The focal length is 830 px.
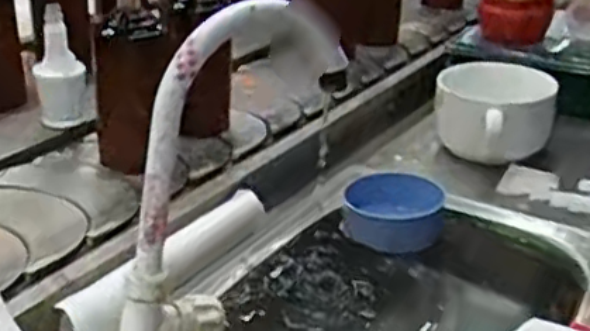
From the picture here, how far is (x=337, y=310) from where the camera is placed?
0.777 meters

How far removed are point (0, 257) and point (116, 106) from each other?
0.221 meters

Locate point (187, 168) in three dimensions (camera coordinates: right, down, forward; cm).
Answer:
(-12.3, 0.3, 95.2)

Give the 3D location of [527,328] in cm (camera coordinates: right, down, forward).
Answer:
(19.9, 14.0, 71.5)

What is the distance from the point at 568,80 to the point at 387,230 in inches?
14.98

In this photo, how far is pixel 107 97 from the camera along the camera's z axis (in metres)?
0.913

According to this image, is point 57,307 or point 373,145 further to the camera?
point 373,145

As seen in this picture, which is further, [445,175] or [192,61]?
[445,175]

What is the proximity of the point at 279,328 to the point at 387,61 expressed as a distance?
0.686m

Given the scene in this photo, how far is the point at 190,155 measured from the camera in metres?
0.984

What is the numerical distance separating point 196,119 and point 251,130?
74 millimetres

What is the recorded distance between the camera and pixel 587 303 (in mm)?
792

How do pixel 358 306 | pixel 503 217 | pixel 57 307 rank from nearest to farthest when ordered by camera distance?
pixel 57 307 < pixel 358 306 < pixel 503 217

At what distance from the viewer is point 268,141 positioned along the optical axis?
100.8 cm

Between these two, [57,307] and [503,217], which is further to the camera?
[503,217]

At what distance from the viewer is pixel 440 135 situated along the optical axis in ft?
3.514

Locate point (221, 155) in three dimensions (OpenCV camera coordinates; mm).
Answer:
(-89, -12, 1010)

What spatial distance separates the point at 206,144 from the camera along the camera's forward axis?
1.022m

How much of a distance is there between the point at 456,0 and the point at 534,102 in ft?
2.233

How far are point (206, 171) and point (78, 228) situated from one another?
0.601ft

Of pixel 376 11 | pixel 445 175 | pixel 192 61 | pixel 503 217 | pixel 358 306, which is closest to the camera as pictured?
pixel 192 61

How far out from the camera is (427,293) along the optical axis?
836 mm

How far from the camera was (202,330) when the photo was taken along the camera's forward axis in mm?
653
